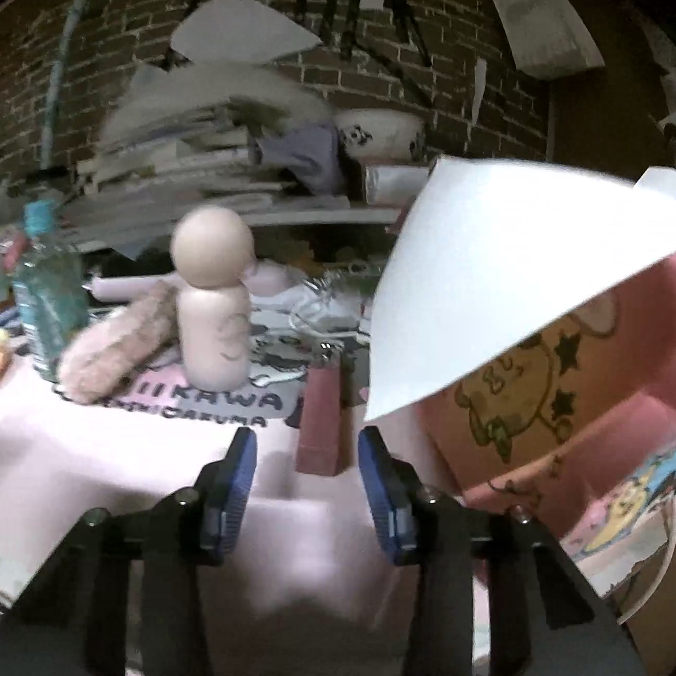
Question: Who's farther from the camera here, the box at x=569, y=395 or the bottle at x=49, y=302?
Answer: the bottle

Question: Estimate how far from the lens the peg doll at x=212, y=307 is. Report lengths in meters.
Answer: 0.152 m

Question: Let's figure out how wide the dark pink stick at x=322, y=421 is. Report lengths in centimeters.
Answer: 1.9 cm

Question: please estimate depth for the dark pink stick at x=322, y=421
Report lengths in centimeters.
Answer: 14.0 cm

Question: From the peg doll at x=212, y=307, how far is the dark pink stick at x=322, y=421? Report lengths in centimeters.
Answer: 7.7 cm

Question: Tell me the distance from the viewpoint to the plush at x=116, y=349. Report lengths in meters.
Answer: 0.144 m

